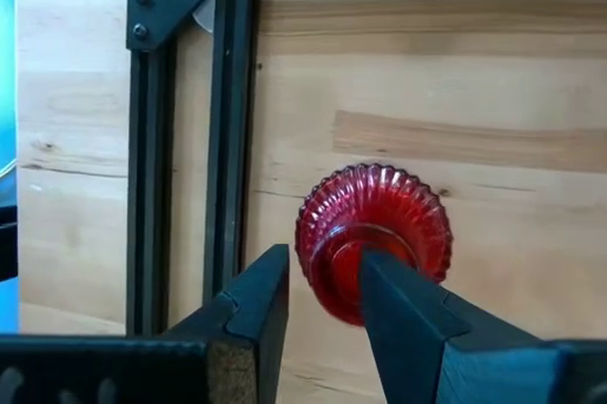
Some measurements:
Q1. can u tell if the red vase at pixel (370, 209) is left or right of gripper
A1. That's right.

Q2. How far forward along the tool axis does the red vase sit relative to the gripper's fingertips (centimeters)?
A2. 1.7cm along the approach axis.

